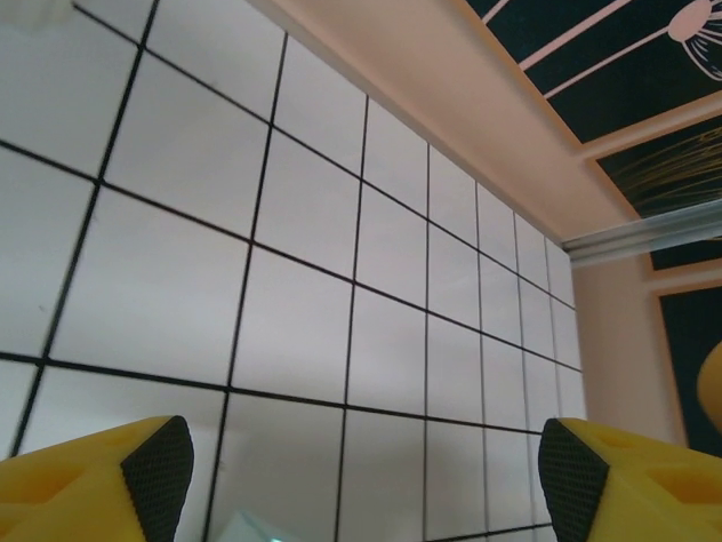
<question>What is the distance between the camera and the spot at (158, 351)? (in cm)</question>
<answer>25 centimetres, roughly.</answer>
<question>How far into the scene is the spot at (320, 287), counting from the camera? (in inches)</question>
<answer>Around 14 inches.</answer>
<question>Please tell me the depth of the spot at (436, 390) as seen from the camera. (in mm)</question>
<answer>426 millimetres from the camera.</answer>
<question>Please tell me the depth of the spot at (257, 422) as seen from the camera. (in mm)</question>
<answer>Around 287 millimetres.</answer>
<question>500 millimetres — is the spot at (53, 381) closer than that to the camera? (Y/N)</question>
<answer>Y</answer>
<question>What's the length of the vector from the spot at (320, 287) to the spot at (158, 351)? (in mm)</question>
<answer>That's roughly 132 millimetres.</answer>
